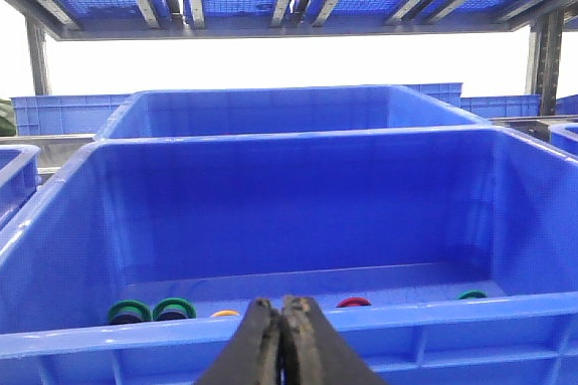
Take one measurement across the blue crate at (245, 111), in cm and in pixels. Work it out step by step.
Physical size ≈ 42.6 cm
Edge pixels: (112, 115), (445, 104)
Size in the image = sqrt((445 - 112)^2 + (115 - 104)^2) = 333 px
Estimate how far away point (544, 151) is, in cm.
44.1
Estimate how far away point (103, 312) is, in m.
0.446
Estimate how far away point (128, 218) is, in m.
0.506
